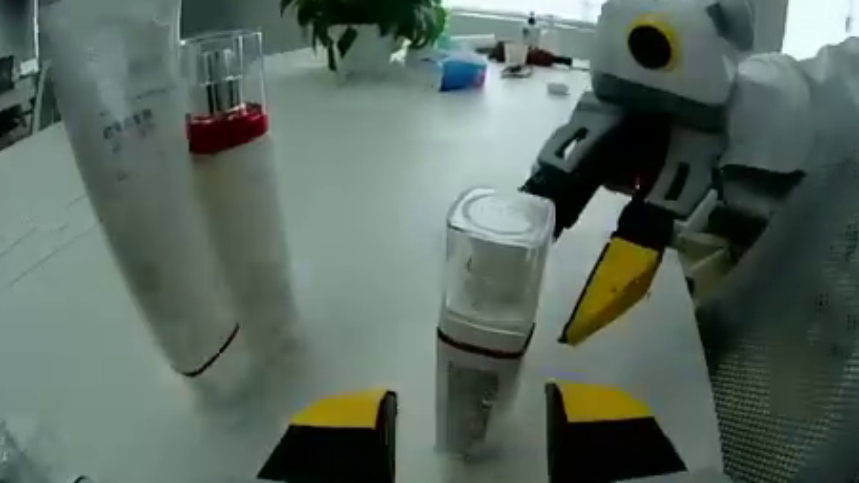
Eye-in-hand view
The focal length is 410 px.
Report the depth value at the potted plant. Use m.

~0.785 meters

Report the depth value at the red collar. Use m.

~0.142 meters

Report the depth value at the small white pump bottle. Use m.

~0.109 meters

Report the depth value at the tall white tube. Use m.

~0.104 meters

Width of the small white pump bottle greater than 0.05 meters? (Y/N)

N

